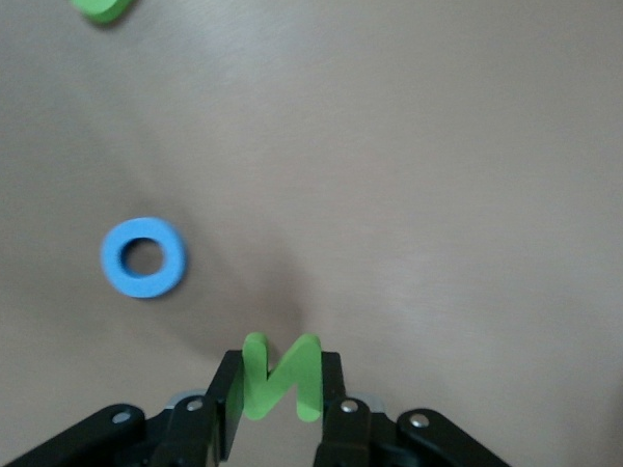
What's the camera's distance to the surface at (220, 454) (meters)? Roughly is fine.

0.12 m.

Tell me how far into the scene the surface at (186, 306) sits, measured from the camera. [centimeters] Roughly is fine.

17 cm.

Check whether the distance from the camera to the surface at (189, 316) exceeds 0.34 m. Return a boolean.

False

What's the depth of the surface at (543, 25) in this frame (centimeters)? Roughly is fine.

17 cm.

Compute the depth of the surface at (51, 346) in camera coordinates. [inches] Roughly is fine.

6 in.

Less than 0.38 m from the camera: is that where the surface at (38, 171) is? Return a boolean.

True

